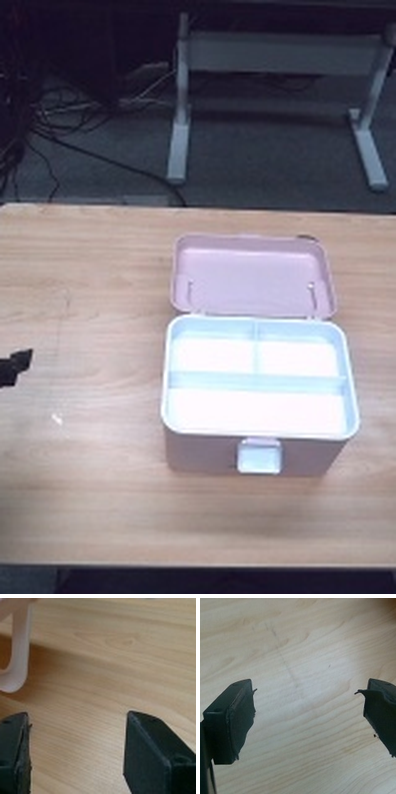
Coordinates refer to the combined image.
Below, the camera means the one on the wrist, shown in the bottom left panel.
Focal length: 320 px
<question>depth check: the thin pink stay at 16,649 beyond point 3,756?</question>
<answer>yes</answer>
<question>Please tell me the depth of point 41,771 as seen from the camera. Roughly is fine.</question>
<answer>Depth: 25 cm.</answer>
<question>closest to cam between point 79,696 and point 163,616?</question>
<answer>Point 79,696, it seems.</answer>
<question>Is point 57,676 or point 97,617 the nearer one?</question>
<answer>Going with point 57,676.</answer>
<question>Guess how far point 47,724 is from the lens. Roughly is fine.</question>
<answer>It's roughly 28 cm from the lens.</answer>
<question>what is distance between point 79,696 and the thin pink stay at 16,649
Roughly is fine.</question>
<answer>~8 cm</answer>
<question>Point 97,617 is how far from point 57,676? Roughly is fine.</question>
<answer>The distance is about 9 cm.</answer>
